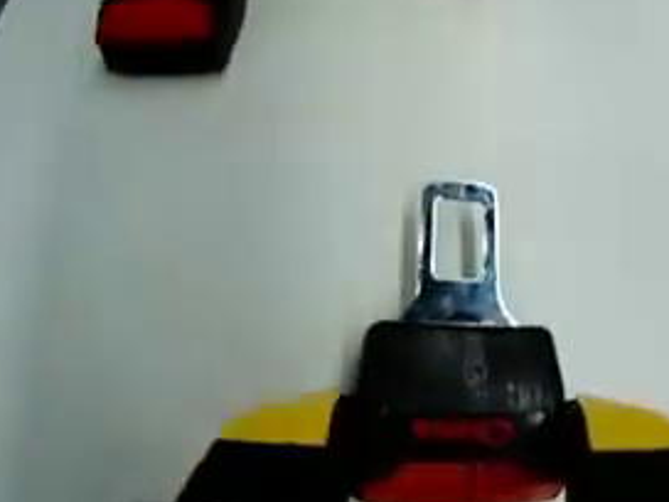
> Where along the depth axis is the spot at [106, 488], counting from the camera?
13.4 centimeters
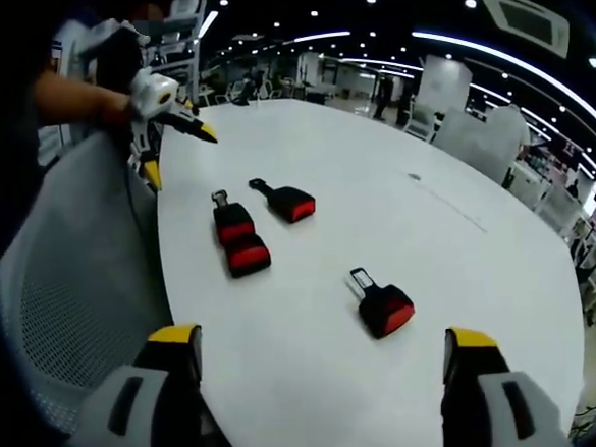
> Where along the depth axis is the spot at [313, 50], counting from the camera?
459.5 centimeters
